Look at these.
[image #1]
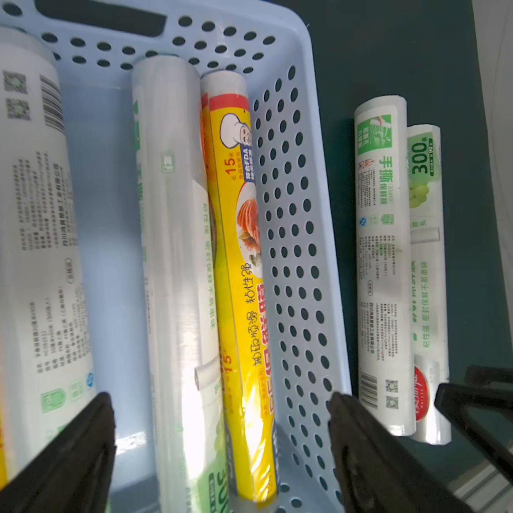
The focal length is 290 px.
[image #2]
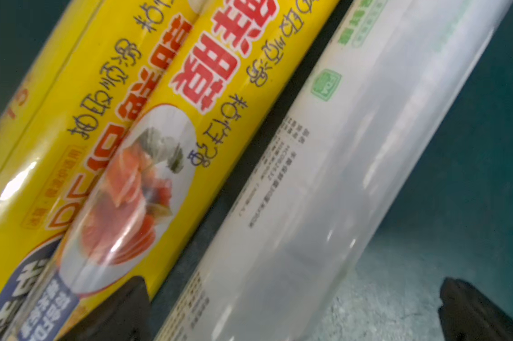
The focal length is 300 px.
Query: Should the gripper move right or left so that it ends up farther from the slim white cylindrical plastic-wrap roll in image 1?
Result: left
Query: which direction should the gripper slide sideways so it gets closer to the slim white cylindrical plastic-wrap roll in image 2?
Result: right
